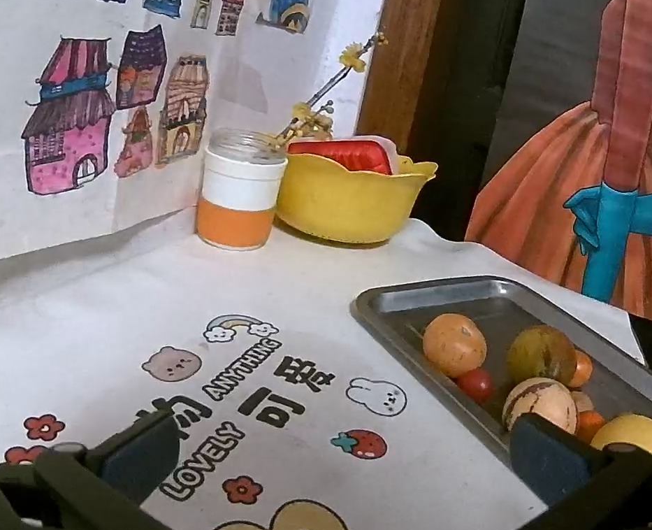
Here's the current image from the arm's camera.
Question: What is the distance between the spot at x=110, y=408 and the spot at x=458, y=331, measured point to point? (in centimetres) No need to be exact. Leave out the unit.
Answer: 24

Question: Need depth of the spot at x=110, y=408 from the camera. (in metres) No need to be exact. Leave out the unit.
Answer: 0.26

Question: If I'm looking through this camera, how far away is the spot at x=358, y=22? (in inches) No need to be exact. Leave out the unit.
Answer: 27

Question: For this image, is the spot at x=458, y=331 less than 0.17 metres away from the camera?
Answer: no

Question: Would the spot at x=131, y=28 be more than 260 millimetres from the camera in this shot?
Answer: yes

